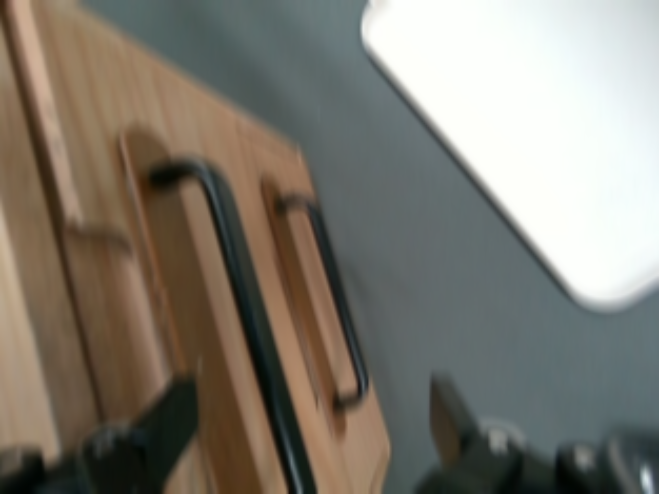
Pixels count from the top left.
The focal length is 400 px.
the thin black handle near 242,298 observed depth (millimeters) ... 167
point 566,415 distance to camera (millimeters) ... 380
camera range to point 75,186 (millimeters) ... 143
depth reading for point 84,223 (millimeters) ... 142
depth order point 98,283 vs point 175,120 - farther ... point 175,120
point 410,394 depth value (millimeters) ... 423
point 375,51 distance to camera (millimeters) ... 416
